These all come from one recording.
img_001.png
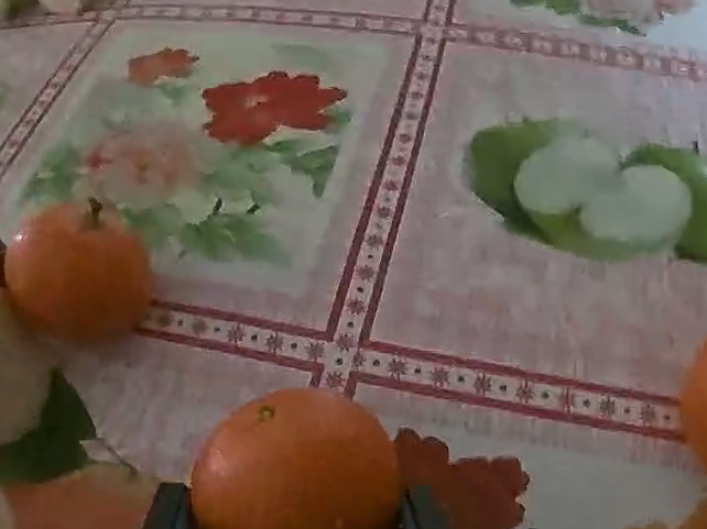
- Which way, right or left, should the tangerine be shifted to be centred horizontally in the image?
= right
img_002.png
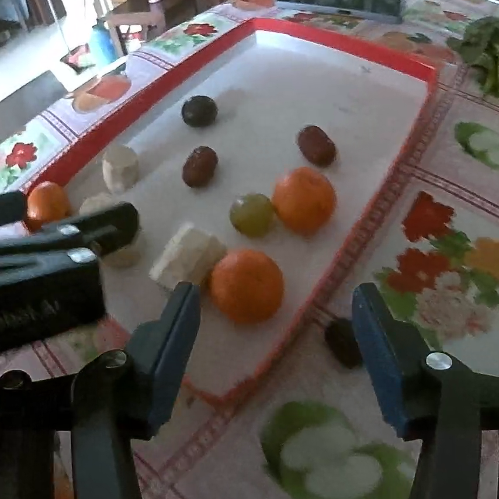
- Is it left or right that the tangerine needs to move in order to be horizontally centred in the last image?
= right
